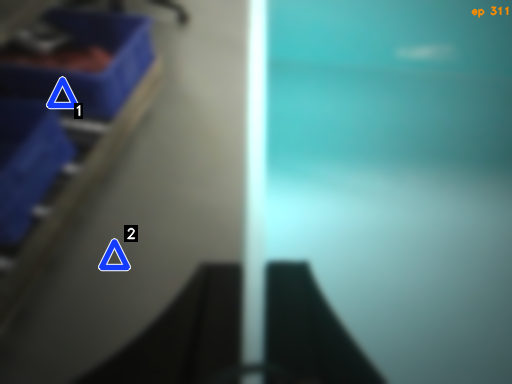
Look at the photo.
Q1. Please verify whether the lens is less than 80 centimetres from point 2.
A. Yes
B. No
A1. B

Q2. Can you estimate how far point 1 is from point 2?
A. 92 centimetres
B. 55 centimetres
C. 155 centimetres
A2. B

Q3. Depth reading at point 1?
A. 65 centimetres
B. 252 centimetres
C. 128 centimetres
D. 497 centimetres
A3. C

